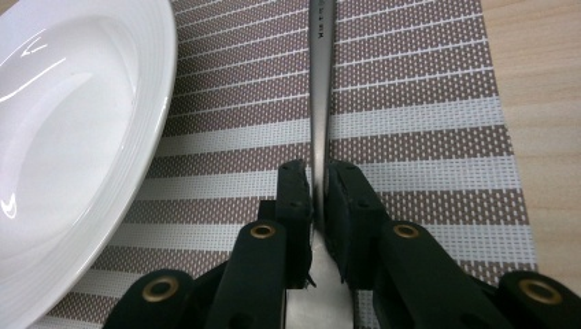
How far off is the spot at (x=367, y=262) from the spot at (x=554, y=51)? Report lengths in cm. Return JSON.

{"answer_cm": 10}

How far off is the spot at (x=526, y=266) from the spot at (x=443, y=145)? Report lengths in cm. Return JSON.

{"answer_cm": 4}

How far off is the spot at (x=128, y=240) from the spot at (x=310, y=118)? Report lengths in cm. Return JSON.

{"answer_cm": 11}

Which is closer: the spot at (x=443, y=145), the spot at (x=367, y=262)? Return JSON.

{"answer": "spot at (x=367, y=262)"}

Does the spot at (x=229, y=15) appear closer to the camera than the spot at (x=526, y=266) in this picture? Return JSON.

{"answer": false}

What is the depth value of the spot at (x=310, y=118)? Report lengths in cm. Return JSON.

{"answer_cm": 13}

